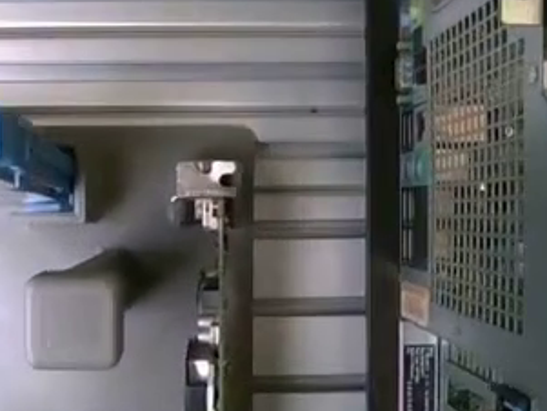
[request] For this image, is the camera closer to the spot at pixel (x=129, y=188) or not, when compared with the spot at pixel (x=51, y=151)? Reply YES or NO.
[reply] NO.
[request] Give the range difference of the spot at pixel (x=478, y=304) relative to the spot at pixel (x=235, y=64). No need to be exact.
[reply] -4 in.
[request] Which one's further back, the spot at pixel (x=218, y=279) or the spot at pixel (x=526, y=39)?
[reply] The spot at pixel (x=218, y=279).
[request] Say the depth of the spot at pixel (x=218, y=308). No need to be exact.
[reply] 11 in.
